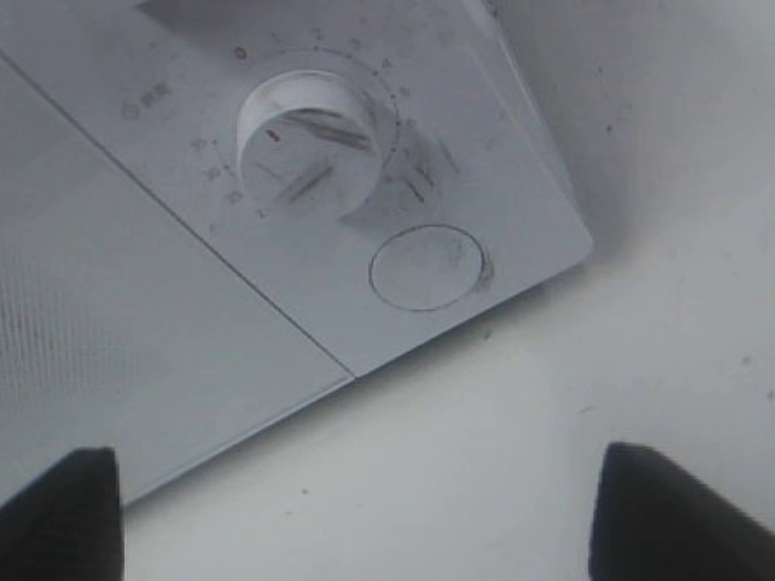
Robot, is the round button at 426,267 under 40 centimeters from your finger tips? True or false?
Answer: true
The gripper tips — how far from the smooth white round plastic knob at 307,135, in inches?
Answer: 4.5
